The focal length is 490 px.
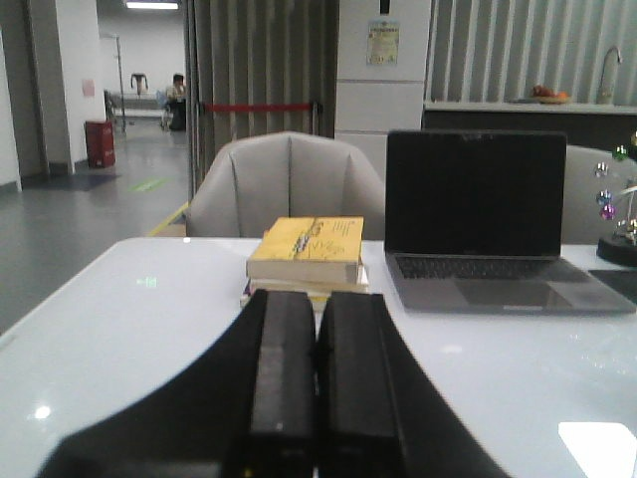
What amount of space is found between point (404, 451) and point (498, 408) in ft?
1.419

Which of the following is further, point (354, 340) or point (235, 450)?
point (354, 340)

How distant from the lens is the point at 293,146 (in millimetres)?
1217

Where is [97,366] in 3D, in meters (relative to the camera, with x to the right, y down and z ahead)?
(-0.226, 0.153, 0.501)

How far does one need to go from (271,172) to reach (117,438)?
3.721 ft

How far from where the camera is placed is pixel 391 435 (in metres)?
0.070

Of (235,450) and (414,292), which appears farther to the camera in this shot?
(414,292)

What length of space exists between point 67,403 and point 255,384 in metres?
0.443

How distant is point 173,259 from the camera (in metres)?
0.808

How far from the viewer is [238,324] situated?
0.327 feet

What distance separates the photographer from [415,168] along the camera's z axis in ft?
2.690

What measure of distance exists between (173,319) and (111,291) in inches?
5.32

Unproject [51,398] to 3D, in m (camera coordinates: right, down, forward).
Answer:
(-0.245, 0.166, 0.449)

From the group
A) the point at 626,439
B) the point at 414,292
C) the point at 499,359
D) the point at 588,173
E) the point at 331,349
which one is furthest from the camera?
the point at 588,173

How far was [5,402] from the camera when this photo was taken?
44.1 centimetres

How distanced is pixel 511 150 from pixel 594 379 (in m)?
0.428

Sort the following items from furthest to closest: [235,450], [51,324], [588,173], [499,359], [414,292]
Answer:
[588,173]
[414,292]
[51,324]
[499,359]
[235,450]

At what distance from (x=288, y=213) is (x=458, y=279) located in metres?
0.558

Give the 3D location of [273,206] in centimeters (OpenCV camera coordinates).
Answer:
(-11.2, -2.5, 118.0)

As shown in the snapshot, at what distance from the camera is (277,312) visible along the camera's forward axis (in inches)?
4.21

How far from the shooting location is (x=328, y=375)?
85 mm

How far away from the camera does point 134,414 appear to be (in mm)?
67

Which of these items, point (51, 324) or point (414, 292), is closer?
point (51, 324)
